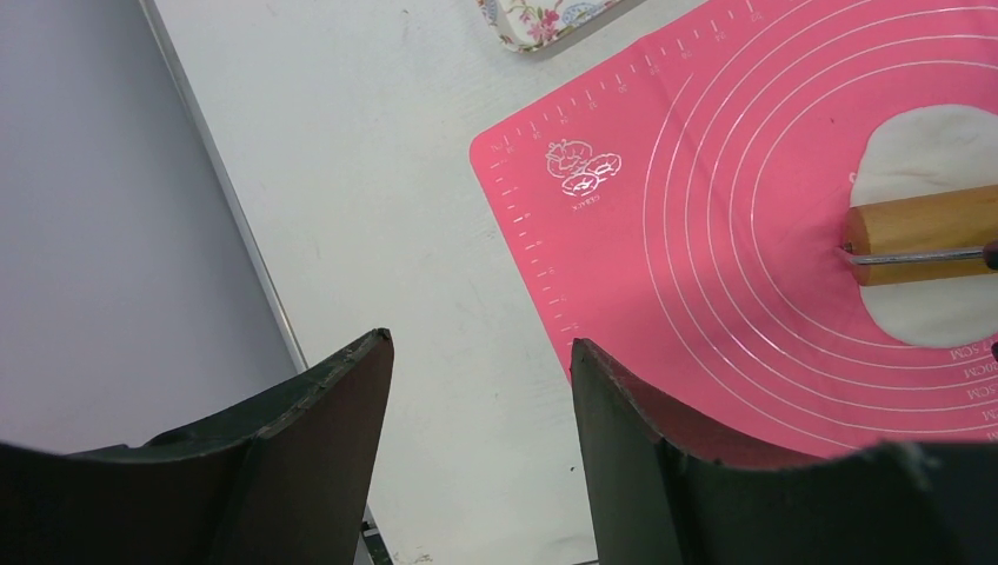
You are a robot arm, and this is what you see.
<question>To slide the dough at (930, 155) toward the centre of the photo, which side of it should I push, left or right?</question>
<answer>right</answer>
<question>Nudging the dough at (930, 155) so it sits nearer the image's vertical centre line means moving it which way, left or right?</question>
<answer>left</answer>
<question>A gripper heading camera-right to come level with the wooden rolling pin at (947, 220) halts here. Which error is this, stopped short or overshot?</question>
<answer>stopped short</answer>
